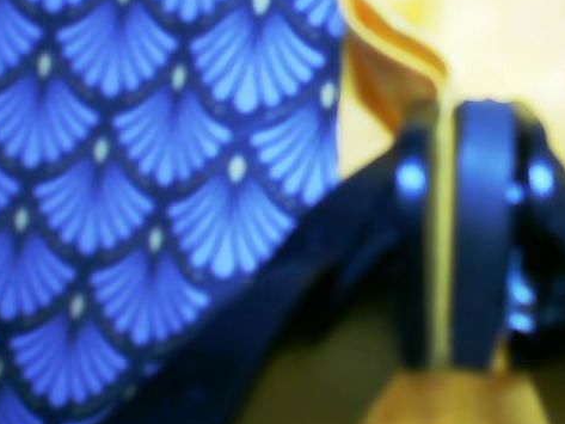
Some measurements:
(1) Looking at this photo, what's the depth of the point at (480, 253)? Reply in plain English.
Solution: It's about 9.1 centimeters away.
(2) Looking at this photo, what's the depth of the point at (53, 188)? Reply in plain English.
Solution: It's about 18.6 centimeters away.
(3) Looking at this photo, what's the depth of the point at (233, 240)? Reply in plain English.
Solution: It's about 16.4 centimeters away.
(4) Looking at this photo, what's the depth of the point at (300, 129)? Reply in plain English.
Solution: It's about 15.6 centimeters away.
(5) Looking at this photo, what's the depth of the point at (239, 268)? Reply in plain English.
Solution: It's about 16.4 centimeters away.
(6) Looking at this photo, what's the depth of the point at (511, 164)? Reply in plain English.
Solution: It's about 8.9 centimeters away.
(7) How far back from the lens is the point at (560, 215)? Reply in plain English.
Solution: Its depth is about 8.2 centimeters.
